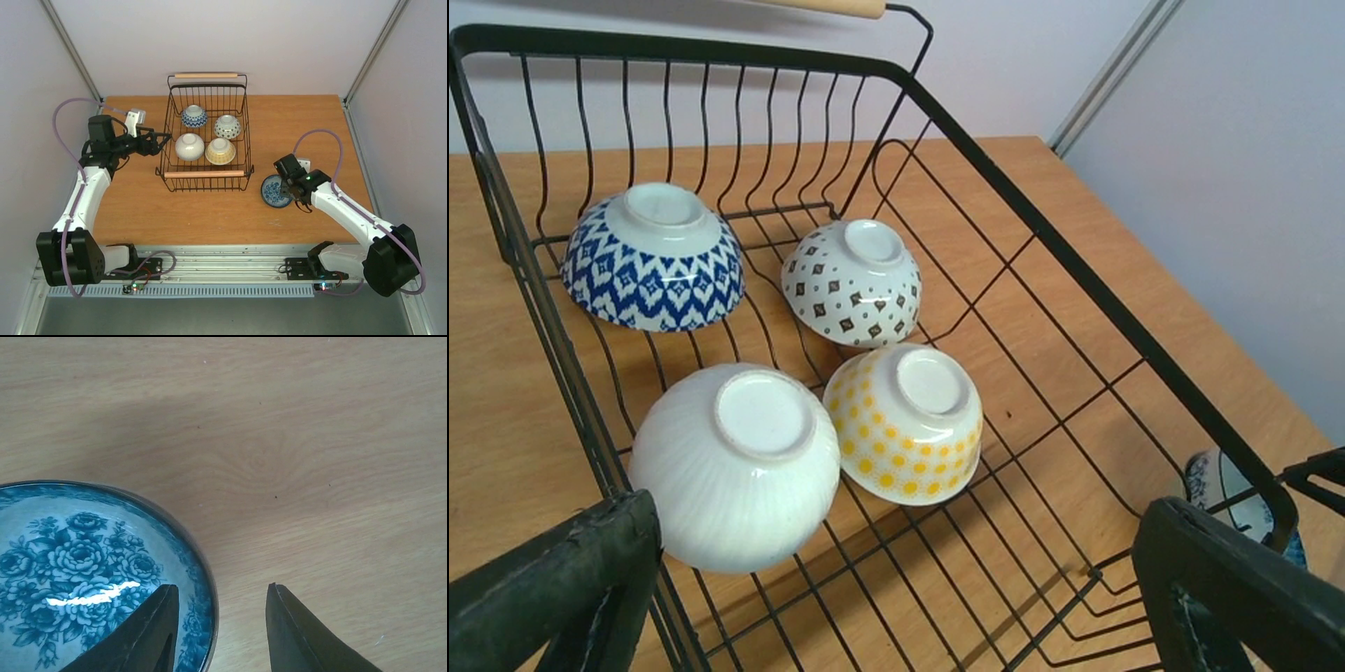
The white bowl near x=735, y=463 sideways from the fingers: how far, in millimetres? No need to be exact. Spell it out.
Left: seventy-eight millimetres.
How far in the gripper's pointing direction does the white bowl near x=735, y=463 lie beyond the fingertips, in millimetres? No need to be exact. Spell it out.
One hundred thirty-six millimetres.
